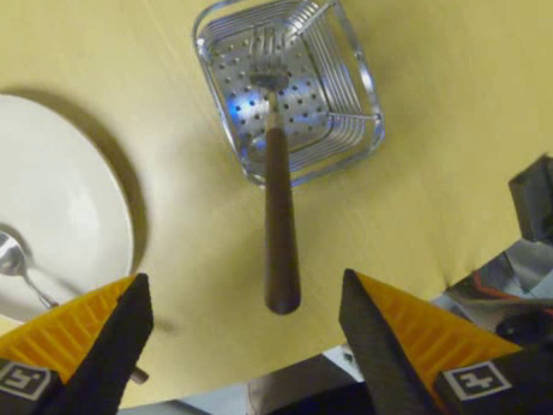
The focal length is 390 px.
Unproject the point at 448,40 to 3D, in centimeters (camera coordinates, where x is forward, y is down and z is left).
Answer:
(29.4, -16.2, -15.6)

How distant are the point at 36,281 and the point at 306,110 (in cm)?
29.0

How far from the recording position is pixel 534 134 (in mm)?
330

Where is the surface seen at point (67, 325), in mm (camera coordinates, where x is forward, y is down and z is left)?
(107, 46, 64)

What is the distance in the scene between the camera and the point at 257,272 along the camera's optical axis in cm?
31.9

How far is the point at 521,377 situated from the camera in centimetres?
7.4

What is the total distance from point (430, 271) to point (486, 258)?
6.8 centimetres

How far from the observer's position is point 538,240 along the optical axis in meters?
0.346

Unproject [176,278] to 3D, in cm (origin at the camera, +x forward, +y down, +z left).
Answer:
(31.6, 7.0, 8.1)

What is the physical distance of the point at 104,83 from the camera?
0.271m

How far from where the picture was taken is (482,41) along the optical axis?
29.8cm

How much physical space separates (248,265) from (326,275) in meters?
0.066

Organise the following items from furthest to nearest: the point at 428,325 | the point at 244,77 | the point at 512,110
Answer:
the point at 512,110, the point at 244,77, the point at 428,325

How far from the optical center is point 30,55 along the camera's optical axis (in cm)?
25.6

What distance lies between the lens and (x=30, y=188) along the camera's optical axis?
0.281m

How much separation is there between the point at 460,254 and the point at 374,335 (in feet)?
0.885

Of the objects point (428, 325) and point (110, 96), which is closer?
point (428, 325)

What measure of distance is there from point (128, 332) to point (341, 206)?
223 millimetres

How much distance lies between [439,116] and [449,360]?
0.889 ft

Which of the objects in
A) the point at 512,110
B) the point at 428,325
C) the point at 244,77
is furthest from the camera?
the point at 512,110

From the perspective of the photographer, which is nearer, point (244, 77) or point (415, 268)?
point (244, 77)

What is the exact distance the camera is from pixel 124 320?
120 mm
